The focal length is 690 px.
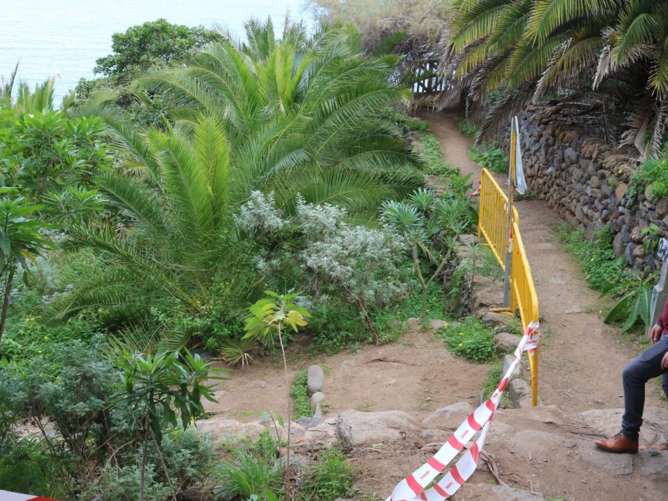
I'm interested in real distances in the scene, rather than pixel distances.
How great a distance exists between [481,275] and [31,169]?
6.50m

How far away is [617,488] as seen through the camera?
4.33 meters

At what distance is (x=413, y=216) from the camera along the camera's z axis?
952cm

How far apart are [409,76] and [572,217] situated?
7275 millimetres

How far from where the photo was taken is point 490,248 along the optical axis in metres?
10.3

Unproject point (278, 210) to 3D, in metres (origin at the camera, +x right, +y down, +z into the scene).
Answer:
(-0.77, -0.56, 9.56)

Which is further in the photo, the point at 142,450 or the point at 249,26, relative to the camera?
the point at 249,26

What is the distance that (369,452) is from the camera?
4.94 meters

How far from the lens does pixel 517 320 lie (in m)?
8.18

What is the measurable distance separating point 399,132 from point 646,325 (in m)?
7.43

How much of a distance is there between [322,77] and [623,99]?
17.2ft

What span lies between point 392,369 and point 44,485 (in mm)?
4528

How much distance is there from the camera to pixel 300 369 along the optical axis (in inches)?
349

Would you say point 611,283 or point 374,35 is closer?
point 611,283

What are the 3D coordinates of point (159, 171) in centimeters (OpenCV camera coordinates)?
(-258, -117, 1011)

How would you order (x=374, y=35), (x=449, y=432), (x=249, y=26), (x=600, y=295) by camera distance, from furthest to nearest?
(x=374, y=35) → (x=249, y=26) → (x=600, y=295) → (x=449, y=432)

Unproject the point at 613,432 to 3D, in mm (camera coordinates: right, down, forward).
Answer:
(2132, 1387, 5259)

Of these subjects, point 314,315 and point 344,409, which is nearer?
point 344,409

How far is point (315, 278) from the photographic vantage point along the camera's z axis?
9.17m

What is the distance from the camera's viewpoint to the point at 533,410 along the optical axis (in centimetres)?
567

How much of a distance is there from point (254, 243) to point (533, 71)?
5352mm

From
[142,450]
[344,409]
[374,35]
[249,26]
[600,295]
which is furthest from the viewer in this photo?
[374,35]

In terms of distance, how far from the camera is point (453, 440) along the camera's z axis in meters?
4.29
